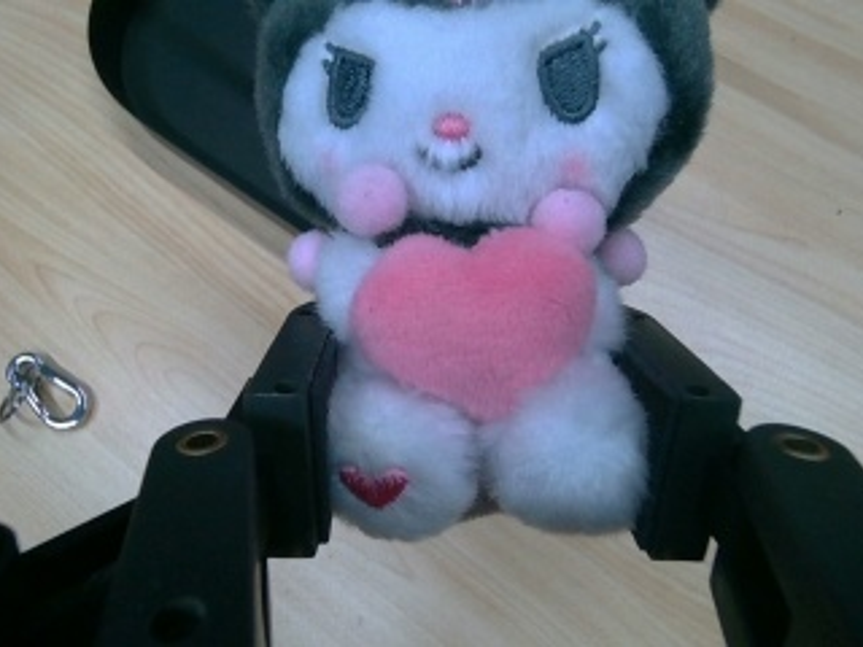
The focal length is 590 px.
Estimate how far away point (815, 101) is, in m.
0.29
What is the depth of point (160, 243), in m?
0.31
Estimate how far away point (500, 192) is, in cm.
7.1
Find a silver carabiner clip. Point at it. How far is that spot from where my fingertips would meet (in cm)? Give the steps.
Where the fingertips would meet: at (463, 357), depth ≈ 11.2 cm
Silver carabiner clip: at (33, 376), depth ≈ 29.3 cm
Forward = object depth − fingertip depth = 29.3 − 11.2 = 18.1 cm
Right of the fingertips ≈ -20.1 cm
Down from the fingertips ≈ 2.0 cm
Straight-line distance = √(forward² + right² + down²) = √(18.1² + (-20.1)² + 2.0²) = 27.1 cm
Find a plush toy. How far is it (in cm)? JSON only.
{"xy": [484, 125], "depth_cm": 6.9}
